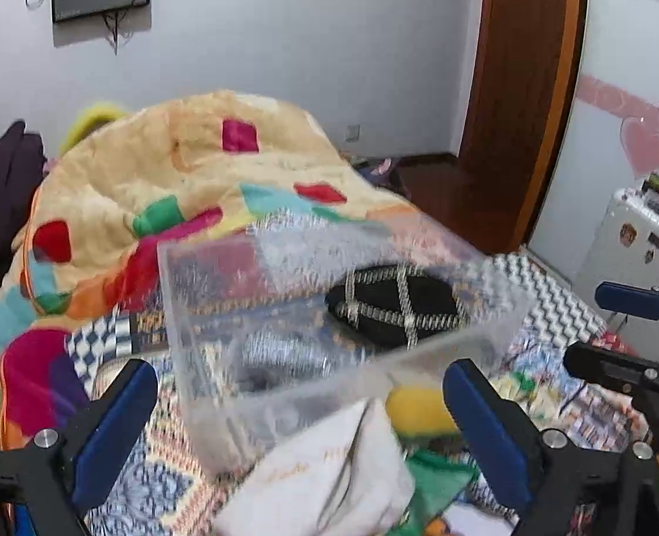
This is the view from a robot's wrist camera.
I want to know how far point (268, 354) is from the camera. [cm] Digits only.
22.4

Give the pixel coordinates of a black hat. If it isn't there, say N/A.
(394, 303)

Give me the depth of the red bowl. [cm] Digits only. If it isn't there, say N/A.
N/A

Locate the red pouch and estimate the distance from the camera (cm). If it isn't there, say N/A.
N/A

